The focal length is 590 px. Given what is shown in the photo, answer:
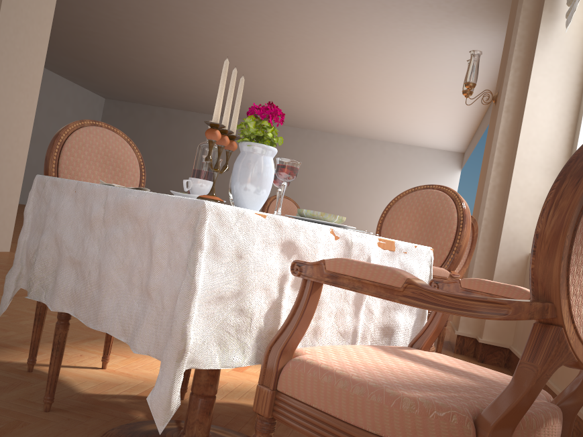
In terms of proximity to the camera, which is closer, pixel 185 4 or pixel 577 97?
pixel 577 97

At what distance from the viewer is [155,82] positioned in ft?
54.3

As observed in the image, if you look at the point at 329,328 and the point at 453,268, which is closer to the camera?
the point at 329,328

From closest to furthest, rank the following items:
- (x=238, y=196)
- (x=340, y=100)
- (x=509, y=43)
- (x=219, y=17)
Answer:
(x=238, y=196) < (x=509, y=43) < (x=219, y=17) < (x=340, y=100)

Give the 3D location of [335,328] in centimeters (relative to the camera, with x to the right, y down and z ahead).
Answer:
(10, 25, 135)

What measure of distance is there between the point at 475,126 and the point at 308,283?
47.1ft

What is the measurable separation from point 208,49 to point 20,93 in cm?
740

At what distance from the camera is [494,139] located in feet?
14.1

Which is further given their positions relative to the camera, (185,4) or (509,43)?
(185,4)

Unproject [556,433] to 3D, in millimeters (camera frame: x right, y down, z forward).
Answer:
(455, 371, 1005)

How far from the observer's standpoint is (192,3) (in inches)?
384

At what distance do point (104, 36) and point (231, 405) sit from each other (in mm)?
12200

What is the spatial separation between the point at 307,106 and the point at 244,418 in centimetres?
1435

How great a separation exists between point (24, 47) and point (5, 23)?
0.94 feet

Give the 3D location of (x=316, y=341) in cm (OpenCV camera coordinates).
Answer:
(5, 27, 130)

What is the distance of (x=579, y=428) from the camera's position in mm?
2327

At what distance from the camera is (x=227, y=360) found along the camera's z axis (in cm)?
113

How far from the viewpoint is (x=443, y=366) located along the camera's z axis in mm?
1221

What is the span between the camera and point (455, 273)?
2.08 m

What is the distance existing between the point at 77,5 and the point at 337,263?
11.5 meters

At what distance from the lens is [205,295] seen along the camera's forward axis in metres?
1.08

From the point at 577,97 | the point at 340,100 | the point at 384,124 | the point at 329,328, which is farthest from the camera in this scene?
the point at 384,124

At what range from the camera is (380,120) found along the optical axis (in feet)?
52.1
